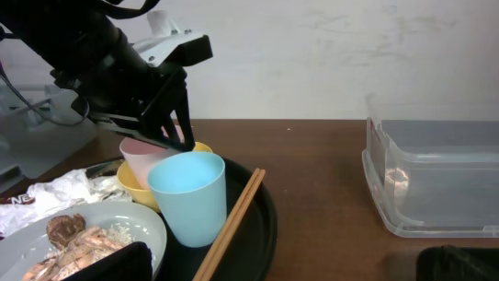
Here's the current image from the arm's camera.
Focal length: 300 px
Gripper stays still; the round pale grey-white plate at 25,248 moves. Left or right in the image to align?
right
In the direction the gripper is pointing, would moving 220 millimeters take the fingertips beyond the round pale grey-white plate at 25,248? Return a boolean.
true
